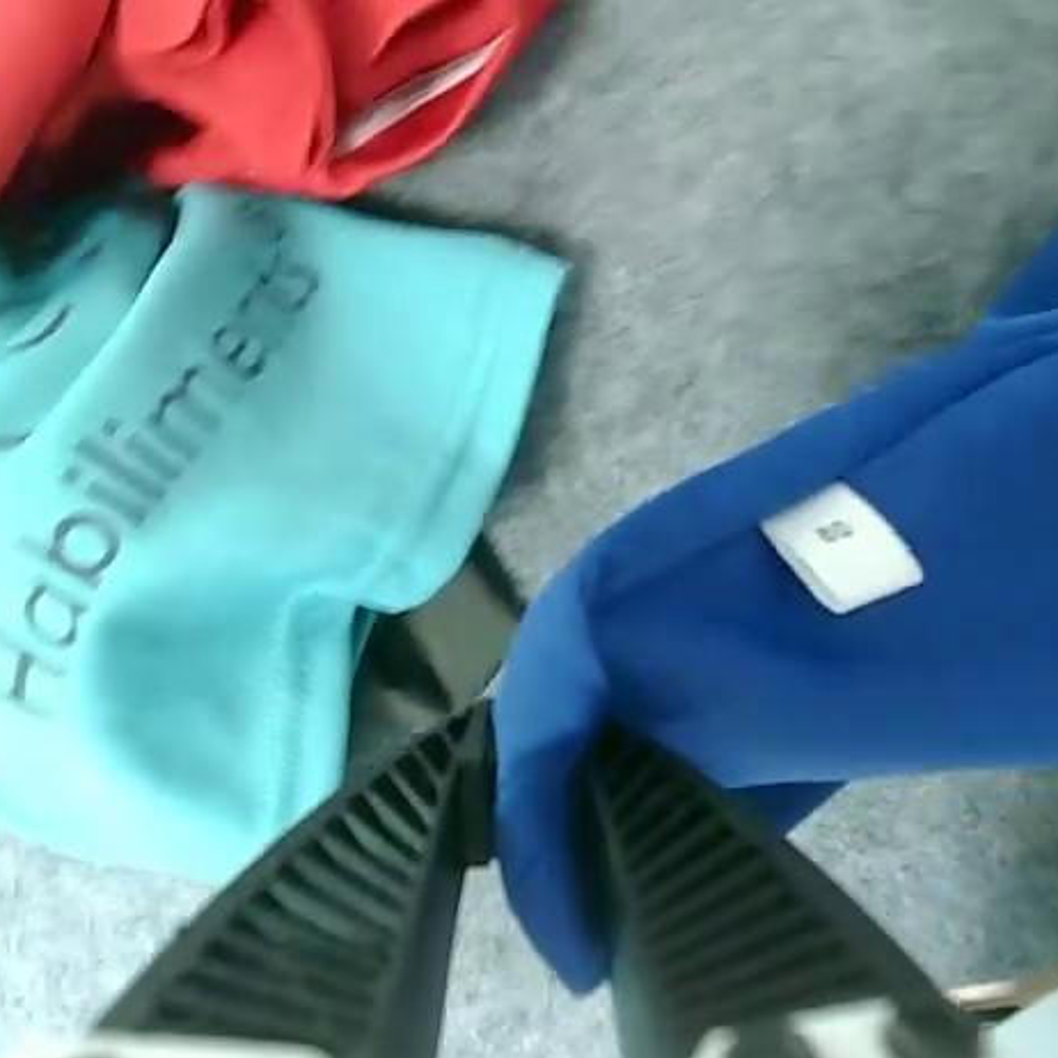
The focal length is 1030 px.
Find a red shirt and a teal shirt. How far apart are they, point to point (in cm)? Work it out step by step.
Red shirt: pixel (161, 95), depth ≈ 23.6 cm
Teal shirt: pixel (161, 527), depth ≈ 20.5 cm
Difference across the image ≈ 10.0 cm
Depth difference = 23.6 - 20.5 = 3.1 cm
Distance = √(difference across the image² + depth difference²) = √(10.0² + 3.1²) = 10.5 cm
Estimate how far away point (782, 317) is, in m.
0.244
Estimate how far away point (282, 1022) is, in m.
0.080
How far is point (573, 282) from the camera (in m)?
0.261
